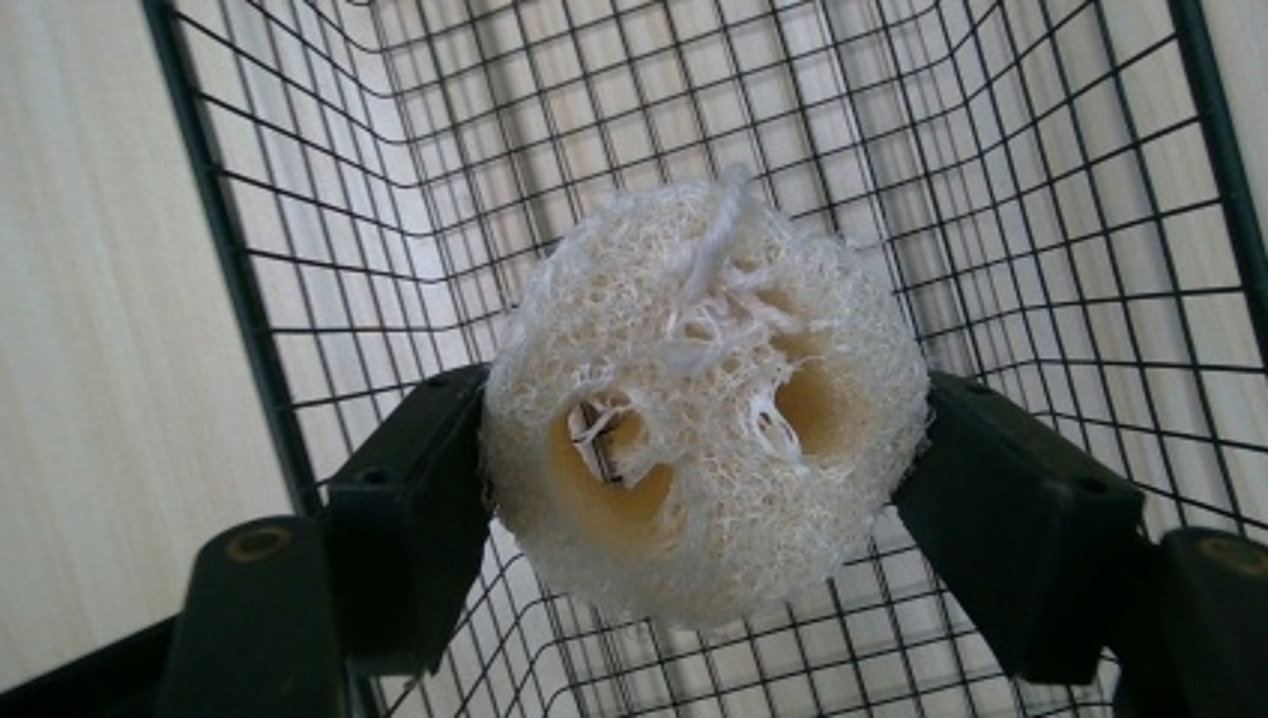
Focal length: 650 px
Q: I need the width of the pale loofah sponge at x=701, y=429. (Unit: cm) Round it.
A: About 5 centimeters
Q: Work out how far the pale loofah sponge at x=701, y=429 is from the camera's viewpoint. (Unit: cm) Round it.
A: About 7 centimeters
